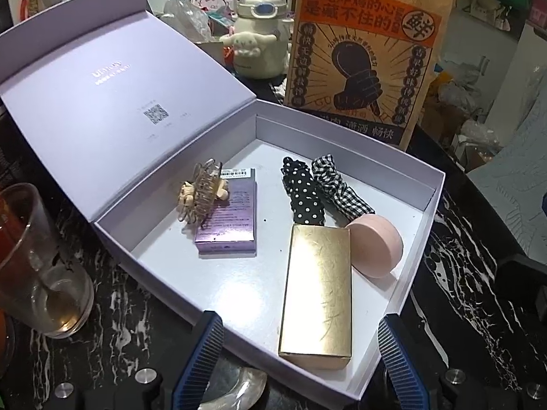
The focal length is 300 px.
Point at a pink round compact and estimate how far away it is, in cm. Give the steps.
Pixel: (377, 245)
Opposite edges: (371, 213), (381, 279)
Size in pixels = √((381 − 371)² + (279 − 213)²) = 67 px
True size ≈ 5.2 cm
Depth = focal length × true size / size in pixels = 300 × 5.2 / 67 = 23.3 cm
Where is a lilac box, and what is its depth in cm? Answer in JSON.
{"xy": [374, 308], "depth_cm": 22.9}
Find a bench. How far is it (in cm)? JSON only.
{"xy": [455, 279], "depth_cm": 25.4}
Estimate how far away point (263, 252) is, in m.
0.253
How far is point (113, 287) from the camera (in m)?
0.223
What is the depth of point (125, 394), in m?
0.064
